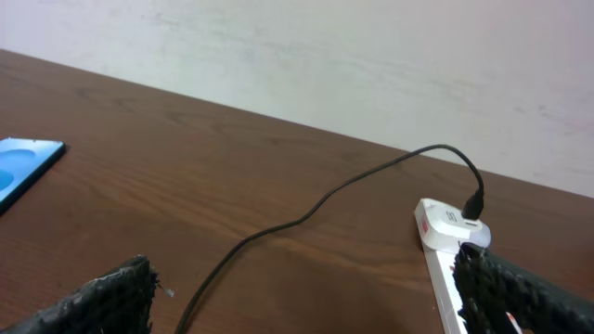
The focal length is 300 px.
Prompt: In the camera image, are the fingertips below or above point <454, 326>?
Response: The fingertips appear above point <454, 326> in the camera image.

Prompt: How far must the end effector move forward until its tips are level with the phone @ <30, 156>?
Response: Close to 267 mm.

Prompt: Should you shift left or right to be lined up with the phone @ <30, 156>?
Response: The phone @ <30, 156>? left.

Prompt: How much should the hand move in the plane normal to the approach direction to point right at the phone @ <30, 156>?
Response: Move the gripper 329 mm left and 72 mm down.

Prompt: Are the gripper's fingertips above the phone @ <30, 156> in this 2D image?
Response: No.

